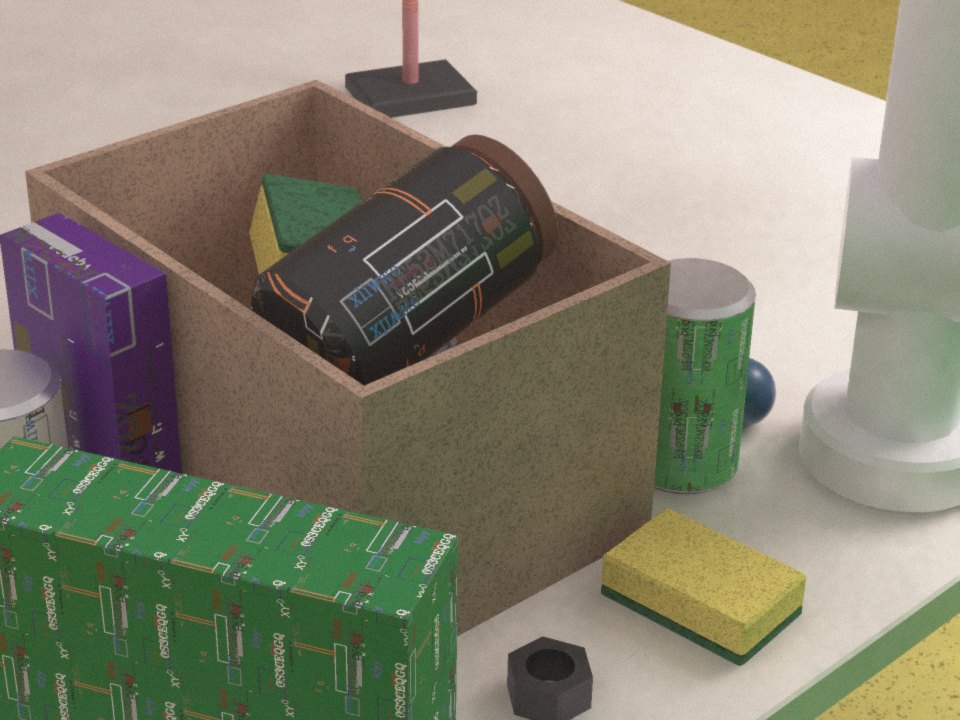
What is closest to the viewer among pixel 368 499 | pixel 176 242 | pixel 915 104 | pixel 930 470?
pixel 368 499

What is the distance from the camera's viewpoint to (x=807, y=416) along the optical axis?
3.676ft

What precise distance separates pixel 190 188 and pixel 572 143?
1.455 ft

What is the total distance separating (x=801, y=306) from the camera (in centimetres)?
129.4

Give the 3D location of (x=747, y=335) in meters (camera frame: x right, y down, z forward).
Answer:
(0.147, -0.013, 1.066)

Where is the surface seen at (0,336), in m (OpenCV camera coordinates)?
(-0.308, -0.015, 1.245)

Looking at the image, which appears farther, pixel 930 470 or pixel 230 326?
pixel 930 470

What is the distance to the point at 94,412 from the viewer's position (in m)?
1.001

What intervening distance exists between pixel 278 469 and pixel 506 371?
12.5cm

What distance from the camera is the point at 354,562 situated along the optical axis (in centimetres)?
79.0

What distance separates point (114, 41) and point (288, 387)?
2.712ft

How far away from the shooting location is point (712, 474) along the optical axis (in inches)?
43.29

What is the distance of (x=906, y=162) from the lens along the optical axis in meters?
1.009

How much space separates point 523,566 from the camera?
1011 mm

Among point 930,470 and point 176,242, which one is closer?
point 930,470

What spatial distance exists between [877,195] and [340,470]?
13.06 inches

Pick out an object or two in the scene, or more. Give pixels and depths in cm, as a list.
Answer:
- sponge (703,585): 99.3 cm
- can (703,376): 106.2 cm

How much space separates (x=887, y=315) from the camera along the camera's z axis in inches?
41.75
